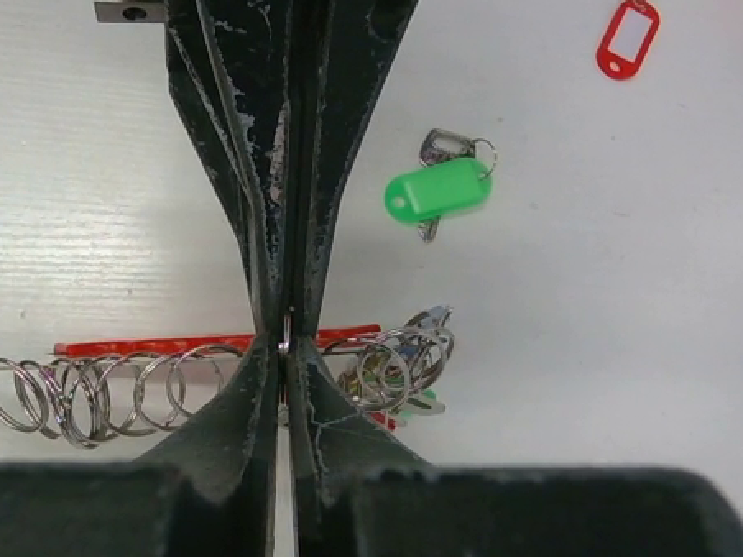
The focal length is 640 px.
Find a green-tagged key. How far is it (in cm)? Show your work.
Location: (451, 186)
Endpoints: (387, 205), (488, 175)
Size in the image = √((488 - 387)² + (205 - 175)²) = 105 px
True size ≈ 4.6 cm
Depth = focal length · true size / size in the image = 640 · 4.6 / 105 = 28.0 cm
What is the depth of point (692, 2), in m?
0.33
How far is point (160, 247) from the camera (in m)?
0.25
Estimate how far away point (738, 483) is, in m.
0.27
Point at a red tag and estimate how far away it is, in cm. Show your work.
Location: (633, 25)
Endpoints: (607, 29), (648, 49)
Size in the image = √((648 - 607)² + (49 - 29)²) = 46 px
True size ≈ 2.3 cm
Depth = focal length · true size / size in the image = 640 · 2.3 / 46 = 32.0 cm
